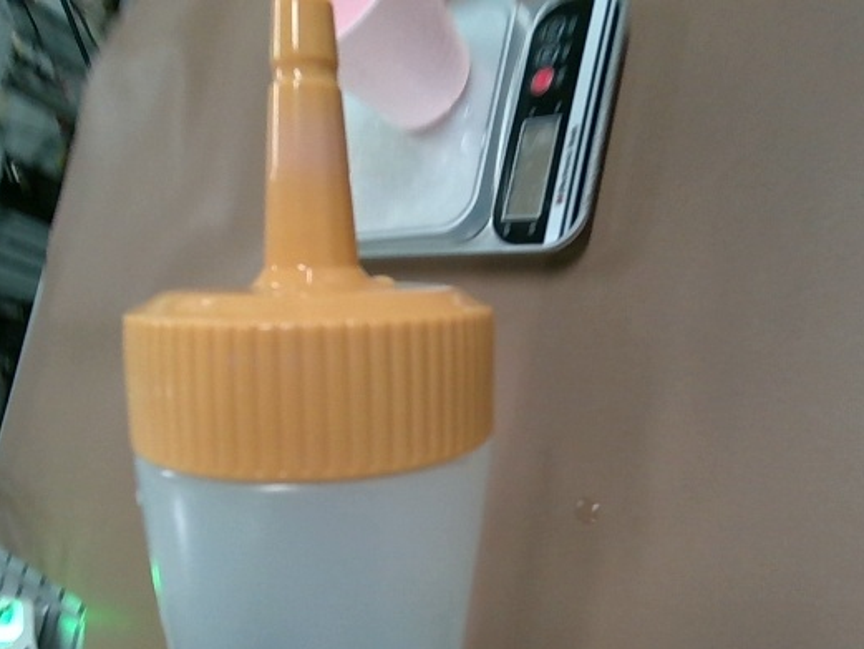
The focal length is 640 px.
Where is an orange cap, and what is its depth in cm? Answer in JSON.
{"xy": [329, 372], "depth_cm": 7.4}
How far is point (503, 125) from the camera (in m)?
0.340
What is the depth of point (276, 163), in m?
0.088
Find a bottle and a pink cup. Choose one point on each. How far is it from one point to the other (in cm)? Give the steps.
Bottle: at (310, 407), depth ≈ 7.4 cm
Pink cup: at (402, 48), depth ≈ 30.9 cm
Offset in the image plane ≈ 17.2 cm
Depth offset = 30.9 - 7.4 = 23.5 cm
Distance = √(offset in the image plane² + depth offset²) = √(17.2² + 23.5²) = 29.1 cm
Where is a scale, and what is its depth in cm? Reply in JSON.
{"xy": [501, 175], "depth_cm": 33.7}
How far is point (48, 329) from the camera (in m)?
0.684
